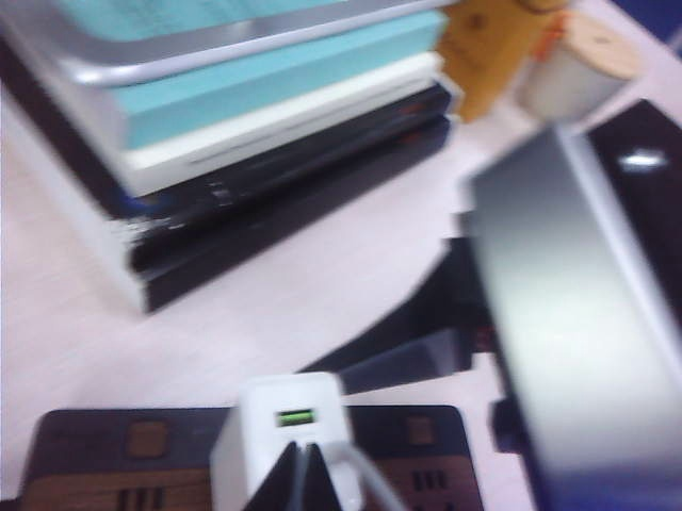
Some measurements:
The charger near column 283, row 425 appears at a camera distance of 0.148 m.
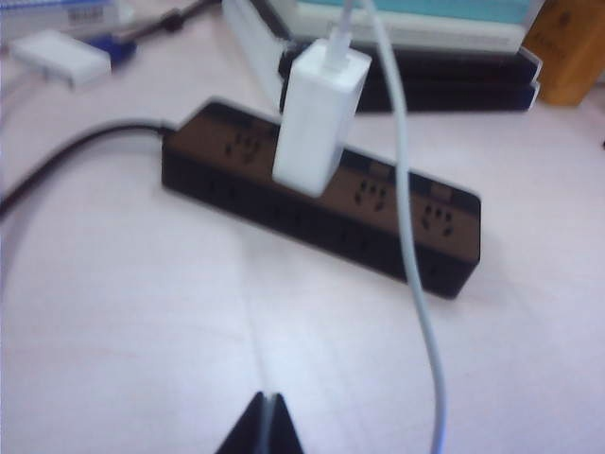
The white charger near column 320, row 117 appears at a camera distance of 0.216 m.
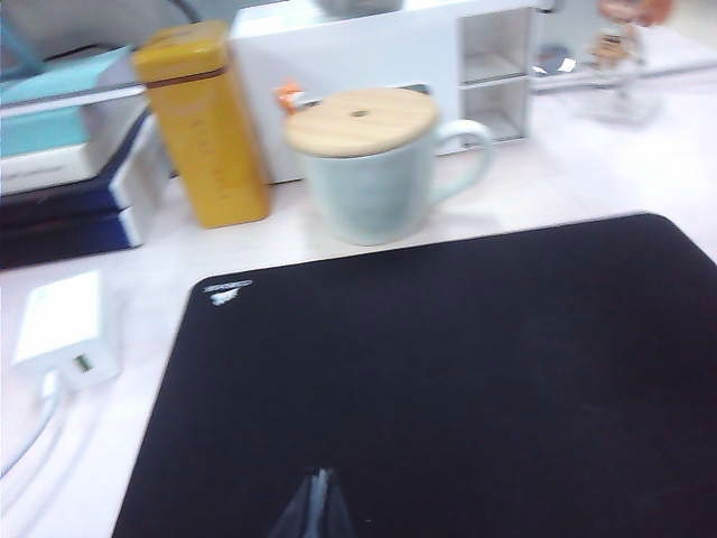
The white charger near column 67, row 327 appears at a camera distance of 0.284 m.
